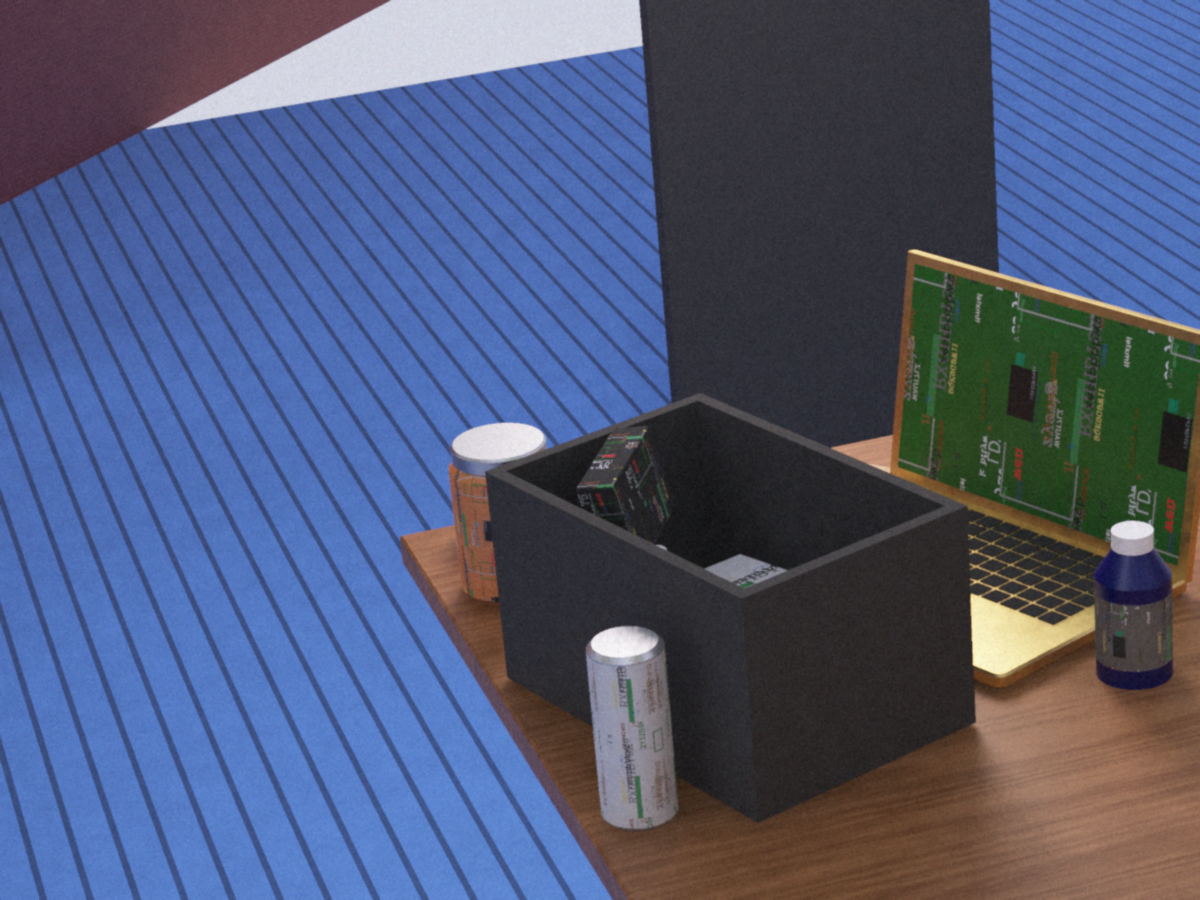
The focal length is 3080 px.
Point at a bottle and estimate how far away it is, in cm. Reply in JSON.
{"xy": [1133, 611], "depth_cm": 219.5}
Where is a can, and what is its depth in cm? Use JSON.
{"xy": [632, 728], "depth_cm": 205.9}
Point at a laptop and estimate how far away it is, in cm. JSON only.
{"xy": [1044, 445], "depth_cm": 243.3}
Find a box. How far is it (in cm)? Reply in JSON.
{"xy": [628, 484], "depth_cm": 222.3}
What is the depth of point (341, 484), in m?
4.88
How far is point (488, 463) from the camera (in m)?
2.38
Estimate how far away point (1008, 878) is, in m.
2.00
